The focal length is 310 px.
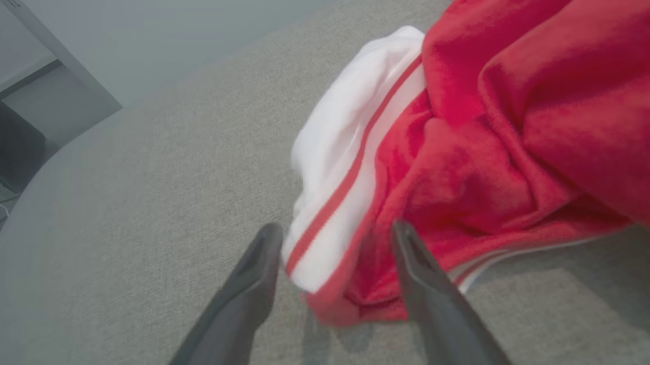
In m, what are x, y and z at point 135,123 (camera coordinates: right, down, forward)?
(-0.176, -0.055, 0.298)

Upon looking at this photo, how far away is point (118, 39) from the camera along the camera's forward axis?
59.2 centimetres

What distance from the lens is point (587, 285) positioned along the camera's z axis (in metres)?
0.102

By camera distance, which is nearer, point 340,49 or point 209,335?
point 209,335

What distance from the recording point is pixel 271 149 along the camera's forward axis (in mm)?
196

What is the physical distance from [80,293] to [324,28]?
0.273 meters

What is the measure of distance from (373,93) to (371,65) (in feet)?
0.049

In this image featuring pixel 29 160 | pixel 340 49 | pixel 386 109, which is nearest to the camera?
pixel 386 109

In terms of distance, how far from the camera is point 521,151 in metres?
0.102

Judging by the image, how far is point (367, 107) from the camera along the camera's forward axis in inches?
5.03

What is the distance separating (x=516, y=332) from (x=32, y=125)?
221.1cm

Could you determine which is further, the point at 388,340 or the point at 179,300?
the point at 179,300

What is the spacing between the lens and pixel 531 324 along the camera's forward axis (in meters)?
0.101

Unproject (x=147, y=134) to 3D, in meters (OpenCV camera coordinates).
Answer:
(-0.152, -0.041, 0.273)

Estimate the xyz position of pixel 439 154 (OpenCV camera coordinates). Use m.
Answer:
(0.039, -0.010, 0.104)

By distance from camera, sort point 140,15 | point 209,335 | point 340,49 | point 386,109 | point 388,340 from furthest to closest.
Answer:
point 140,15, point 340,49, point 386,109, point 388,340, point 209,335

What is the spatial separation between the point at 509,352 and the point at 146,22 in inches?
27.99

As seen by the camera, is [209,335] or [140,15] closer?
[209,335]

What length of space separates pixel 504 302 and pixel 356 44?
0.683ft

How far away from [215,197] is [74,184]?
0.561ft

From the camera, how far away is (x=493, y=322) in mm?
105

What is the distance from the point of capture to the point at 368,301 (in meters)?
0.111

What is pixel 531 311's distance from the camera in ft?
0.339
